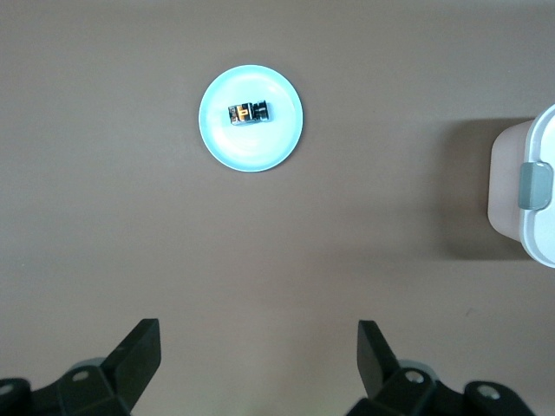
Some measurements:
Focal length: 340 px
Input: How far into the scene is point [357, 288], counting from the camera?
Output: around 64.2 centimetres
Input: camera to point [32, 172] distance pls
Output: around 64.0 centimetres
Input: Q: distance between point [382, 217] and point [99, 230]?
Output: around 54.3 centimetres
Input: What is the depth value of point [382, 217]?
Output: around 62.3 centimetres
